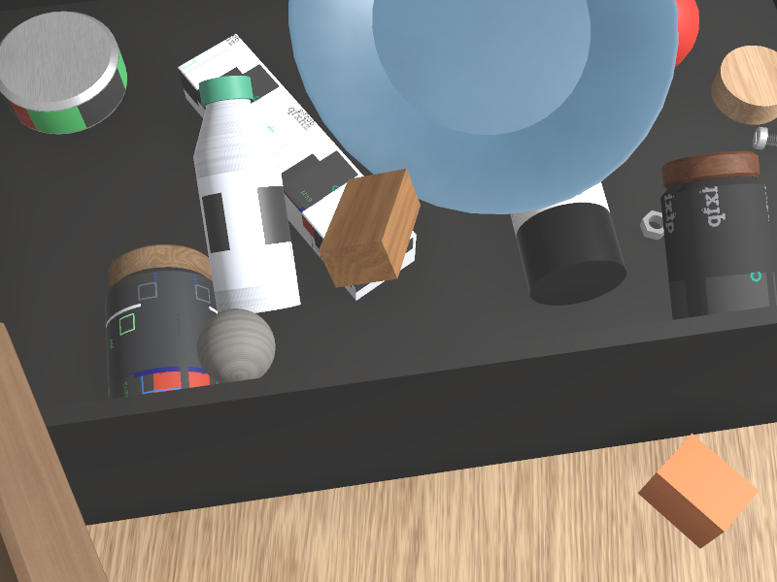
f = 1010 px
In this image, the depth of the jar located at 717,235 is roughly 58.4 centimetres.
Looking at the block located at 370,229 and the nut located at 649,229, the camera sits closer to the block.
As far as I can tell, point 69,498 is 26.8 centimetres from the camera.
For point 289,66 versus the ball located at 235,346, closer to the camera is the ball located at 235,346.
Seen from the camera, point 730,22 lies at a depth of 74.6 centimetres.
The vector from the jar located at 717,235 to the ball located at 235,346 has a length of 28.3 centimetres.
